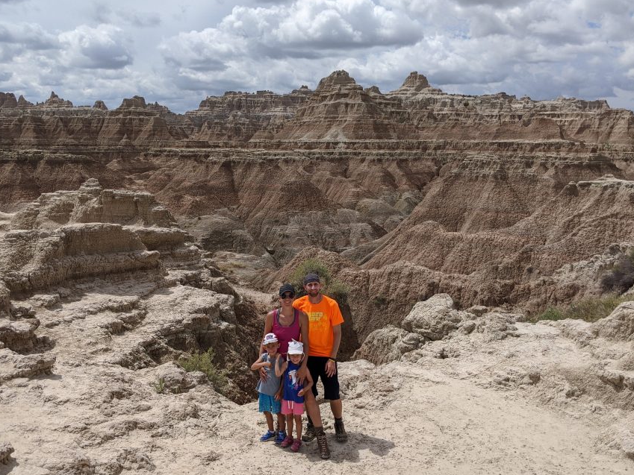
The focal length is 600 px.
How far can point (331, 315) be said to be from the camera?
7.72m

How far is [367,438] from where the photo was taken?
8384mm

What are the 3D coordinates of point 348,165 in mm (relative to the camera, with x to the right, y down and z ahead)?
(4041, -9306, 78413)

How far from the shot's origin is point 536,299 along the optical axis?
22466 mm

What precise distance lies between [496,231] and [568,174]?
26878mm

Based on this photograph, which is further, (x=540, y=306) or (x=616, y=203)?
(x=616, y=203)

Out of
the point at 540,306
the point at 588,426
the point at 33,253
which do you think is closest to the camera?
the point at 588,426

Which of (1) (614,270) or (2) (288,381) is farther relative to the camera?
(1) (614,270)

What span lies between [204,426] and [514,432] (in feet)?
14.7

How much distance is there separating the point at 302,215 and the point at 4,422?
44.7m

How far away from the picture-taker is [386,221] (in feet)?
187

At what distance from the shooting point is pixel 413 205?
63.7 meters

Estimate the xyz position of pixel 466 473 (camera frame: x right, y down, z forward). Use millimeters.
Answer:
(1853, 2935, 7618)

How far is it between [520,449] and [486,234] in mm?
21402

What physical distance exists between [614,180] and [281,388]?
37607mm

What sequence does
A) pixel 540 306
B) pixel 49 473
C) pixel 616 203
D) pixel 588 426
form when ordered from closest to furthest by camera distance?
pixel 49 473 < pixel 588 426 < pixel 540 306 < pixel 616 203

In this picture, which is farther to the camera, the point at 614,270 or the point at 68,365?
the point at 614,270

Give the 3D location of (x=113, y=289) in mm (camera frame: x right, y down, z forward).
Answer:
(-5407, 1386, 15788)

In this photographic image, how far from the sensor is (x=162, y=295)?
647 inches

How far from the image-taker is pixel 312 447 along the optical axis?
799 centimetres

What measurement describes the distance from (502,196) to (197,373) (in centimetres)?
3788

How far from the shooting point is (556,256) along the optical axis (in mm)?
25873

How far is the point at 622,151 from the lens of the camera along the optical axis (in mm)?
78010
